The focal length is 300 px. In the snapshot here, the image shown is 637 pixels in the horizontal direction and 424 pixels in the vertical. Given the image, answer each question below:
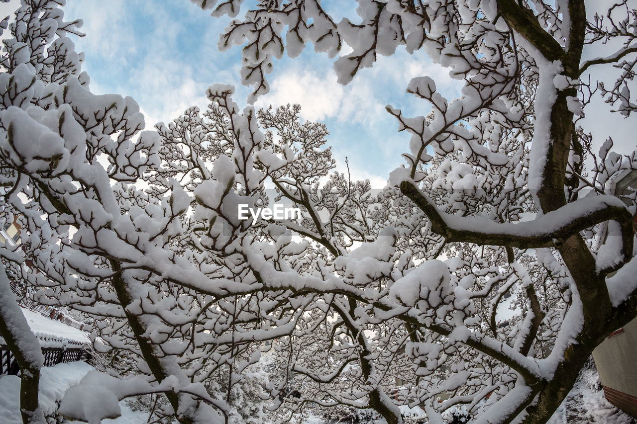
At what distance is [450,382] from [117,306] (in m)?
3.75

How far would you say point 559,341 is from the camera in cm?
260

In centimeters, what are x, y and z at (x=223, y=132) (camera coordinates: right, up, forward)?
(-177, 148, 567)

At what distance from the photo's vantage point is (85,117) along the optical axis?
2.36 metres

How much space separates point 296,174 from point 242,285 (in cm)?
378

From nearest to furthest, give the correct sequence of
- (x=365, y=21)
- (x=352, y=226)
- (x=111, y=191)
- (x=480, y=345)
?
1. (x=365, y=21)
2. (x=111, y=191)
3. (x=480, y=345)
4. (x=352, y=226)

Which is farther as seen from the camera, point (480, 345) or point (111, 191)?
point (480, 345)

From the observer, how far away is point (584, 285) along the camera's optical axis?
7.63 ft

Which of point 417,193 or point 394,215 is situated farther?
point 394,215

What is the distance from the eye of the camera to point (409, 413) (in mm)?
13180

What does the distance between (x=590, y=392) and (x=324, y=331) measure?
10.3m

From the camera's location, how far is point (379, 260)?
8.13 ft

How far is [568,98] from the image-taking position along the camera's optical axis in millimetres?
2115

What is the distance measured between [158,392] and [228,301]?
928 millimetres

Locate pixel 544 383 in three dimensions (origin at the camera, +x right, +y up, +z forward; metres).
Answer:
(1.92, -1.46, 2.59)

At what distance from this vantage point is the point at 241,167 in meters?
1.77

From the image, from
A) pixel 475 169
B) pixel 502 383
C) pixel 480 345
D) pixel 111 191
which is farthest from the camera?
pixel 475 169

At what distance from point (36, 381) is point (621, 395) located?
11613 mm

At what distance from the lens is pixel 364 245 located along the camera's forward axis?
105 inches

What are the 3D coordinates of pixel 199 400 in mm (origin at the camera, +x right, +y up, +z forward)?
(-951, -1508, 2430)

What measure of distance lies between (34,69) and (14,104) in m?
2.22

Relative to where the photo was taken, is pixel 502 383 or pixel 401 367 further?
pixel 401 367

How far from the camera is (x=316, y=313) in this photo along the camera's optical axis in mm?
8031
